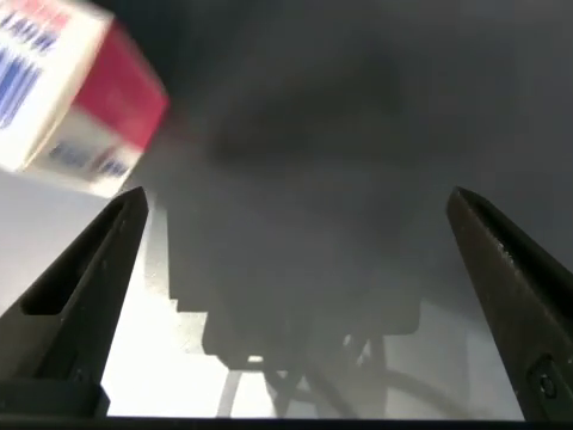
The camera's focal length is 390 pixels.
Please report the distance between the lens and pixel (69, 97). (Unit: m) 0.088 meters
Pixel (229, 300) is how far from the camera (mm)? 151 millimeters
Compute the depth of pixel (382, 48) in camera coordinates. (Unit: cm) 15.6 centimeters
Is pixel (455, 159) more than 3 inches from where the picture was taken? yes
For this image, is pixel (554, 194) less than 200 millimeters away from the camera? yes
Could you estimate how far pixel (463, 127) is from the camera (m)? 0.159 meters
